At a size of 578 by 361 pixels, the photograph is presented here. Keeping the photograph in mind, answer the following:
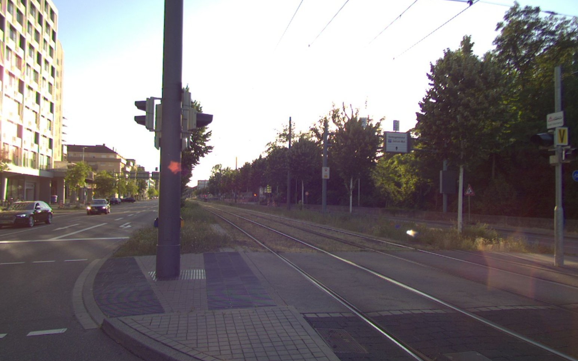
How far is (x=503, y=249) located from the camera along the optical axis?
1199 centimetres

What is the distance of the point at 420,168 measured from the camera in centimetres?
3650

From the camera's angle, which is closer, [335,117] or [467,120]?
[467,120]

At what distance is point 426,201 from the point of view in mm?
41754

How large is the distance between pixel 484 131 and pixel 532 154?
43.4 ft

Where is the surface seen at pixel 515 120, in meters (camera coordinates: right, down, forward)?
(8.01, -2.08, 14.04)

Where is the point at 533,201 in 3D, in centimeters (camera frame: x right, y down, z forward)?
(1675, 143, 2717)

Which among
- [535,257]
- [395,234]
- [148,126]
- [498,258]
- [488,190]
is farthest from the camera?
[488,190]

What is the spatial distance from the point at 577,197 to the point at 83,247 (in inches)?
1055

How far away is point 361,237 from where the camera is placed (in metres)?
14.8

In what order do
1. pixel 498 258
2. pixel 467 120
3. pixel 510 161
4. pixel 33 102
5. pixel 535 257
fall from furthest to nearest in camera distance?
pixel 33 102, pixel 510 161, pixel 467 120, pixel 535 257, pixel 498 258

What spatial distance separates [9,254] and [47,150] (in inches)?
2145

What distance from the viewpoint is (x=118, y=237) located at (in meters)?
14.0

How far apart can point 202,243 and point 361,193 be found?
43.3 m

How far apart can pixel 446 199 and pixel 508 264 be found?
104 ft

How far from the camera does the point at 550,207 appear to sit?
25.4 m

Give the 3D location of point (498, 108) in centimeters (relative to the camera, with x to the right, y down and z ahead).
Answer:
(742, -248, 1405)

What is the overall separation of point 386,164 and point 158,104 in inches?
1803

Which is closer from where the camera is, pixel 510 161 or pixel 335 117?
pixel 510 161

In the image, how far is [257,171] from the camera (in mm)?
52534

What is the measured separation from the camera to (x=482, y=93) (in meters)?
14.5

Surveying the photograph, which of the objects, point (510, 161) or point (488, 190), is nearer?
point (488, 190)

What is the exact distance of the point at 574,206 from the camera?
24.1 metres
